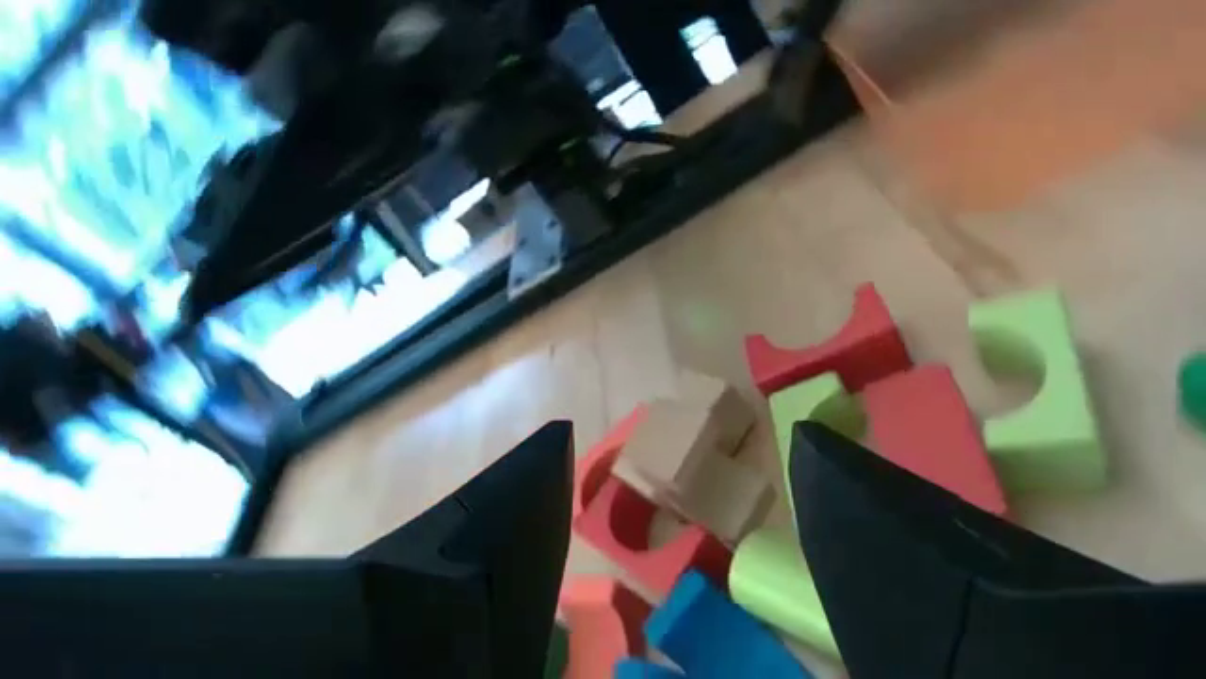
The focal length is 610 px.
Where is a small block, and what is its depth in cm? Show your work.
Pixel: (863, 351)
Edges: (758, 385), (895, 322)
Apparent size = √((895 − 758)² + (385 − 322)²) = 151 px
True size ≈ 5.9 cm
Depth = focal length × true size / apparent size = 610 × 5.9 / 151 = 23.8 cm
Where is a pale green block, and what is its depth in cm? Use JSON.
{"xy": [1041, 440], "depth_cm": 18.2}
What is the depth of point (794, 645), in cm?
21.1
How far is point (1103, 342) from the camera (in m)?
0.22
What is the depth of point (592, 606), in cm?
23.6
